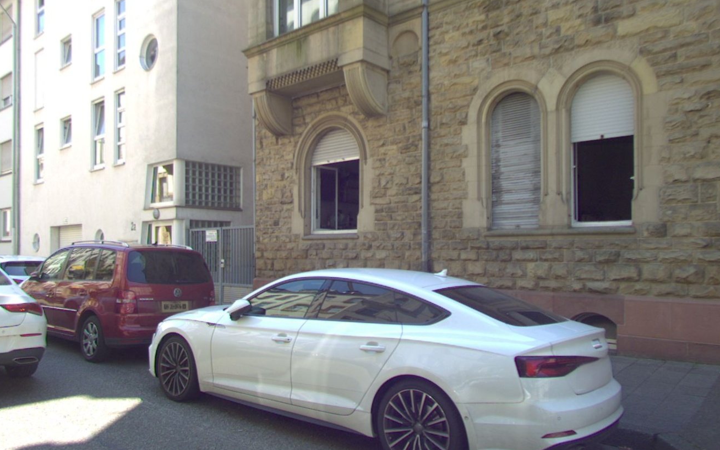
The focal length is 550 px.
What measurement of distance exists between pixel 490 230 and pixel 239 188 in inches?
354

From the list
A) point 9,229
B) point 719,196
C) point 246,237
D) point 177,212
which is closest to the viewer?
point 719,196

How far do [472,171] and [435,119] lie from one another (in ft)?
3.61

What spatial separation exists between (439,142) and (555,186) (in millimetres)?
2026

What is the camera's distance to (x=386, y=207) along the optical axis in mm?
9768

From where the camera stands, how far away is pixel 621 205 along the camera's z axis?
12.4 metres

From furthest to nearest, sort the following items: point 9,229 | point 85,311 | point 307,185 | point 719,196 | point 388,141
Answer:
point 9,229
point 307,185
point 388,141
point 85,311
point 719,196

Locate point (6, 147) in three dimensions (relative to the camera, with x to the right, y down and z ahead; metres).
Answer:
(-15.25, -3.26, 22.74)

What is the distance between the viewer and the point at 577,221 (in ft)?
26.2

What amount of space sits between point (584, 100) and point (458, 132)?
1.85 m

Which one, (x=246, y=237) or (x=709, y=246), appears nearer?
(x=709, y=246)

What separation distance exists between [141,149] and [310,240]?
706cm

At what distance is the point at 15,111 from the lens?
21.7m

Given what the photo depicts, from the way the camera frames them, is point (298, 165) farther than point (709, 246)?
Yes

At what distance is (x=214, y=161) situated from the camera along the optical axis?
1493cm

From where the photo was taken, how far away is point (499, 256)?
27.5 feet

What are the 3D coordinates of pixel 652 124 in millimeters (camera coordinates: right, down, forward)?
(3672, -1229, 7256)

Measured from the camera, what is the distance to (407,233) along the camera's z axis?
31.0ft

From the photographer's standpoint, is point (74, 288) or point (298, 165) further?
point (298, 165)

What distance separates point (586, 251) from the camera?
25.0 feet

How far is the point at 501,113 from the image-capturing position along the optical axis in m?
8.67

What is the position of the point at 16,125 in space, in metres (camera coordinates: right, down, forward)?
(-14.13, -4.01, 21.76)

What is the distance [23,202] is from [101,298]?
56.5 feet
